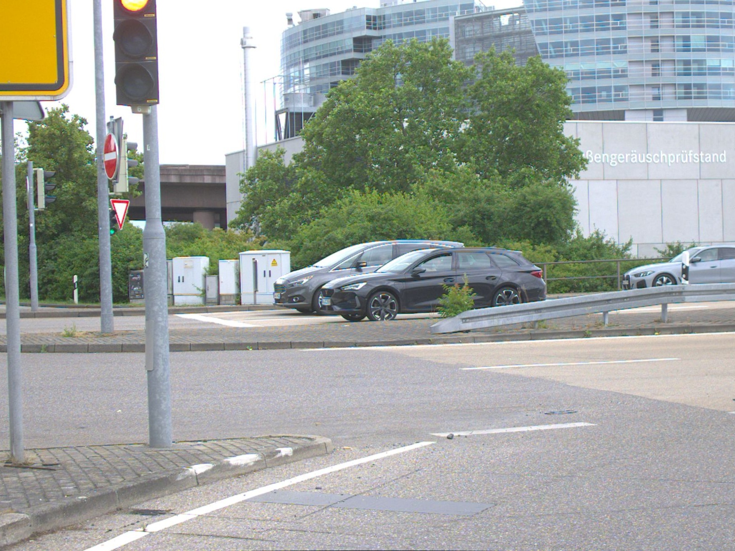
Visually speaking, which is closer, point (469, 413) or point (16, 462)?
point (16, 462)

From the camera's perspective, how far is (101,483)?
9359mm

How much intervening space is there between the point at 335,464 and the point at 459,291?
14237 millimetres

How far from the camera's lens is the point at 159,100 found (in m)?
10.8

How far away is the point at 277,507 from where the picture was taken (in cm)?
911

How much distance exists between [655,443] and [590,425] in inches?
50.2

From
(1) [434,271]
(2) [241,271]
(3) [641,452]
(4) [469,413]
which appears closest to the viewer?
(3) [641,452]

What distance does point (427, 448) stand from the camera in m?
12.1

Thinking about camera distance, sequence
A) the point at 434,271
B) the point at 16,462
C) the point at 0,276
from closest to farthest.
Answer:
1. the point at 16,462
2. the point at 434,271
3. the point at 0,276

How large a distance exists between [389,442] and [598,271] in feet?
129

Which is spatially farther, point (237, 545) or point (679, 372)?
point (679, 372)

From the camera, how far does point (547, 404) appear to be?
15.3m

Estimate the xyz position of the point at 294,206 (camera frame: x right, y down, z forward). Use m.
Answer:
(-3.68, -3.47, 79.39)

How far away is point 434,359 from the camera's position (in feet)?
70.0

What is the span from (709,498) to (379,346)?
1448 cm

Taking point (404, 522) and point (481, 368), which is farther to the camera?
point (481, 368)

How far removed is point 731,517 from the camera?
8959mm

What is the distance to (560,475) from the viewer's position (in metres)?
10.5

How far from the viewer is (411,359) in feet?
69.0

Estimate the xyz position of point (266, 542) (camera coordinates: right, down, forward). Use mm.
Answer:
(-515, 1353, 8040)

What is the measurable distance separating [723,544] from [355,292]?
22782 mm

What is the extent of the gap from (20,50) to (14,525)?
3.63 m

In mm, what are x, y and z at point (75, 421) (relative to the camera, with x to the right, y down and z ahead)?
(-2688, 1331, 14451)
